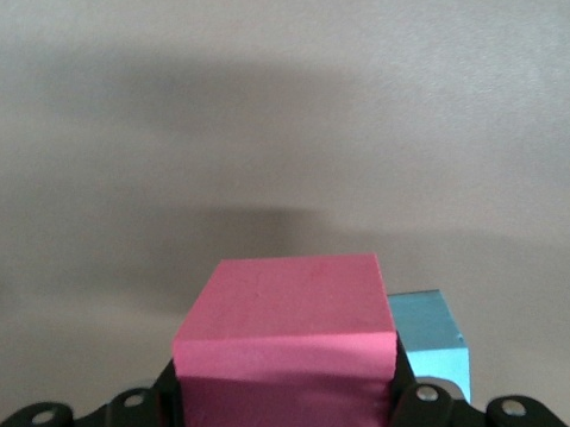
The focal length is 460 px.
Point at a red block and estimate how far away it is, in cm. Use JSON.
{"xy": [286, 341], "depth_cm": 11.9}
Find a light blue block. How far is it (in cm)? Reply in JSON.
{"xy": [436, 347], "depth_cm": 20.6}
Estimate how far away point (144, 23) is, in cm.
22.7
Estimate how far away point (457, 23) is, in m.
0.222
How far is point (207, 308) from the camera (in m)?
0.139
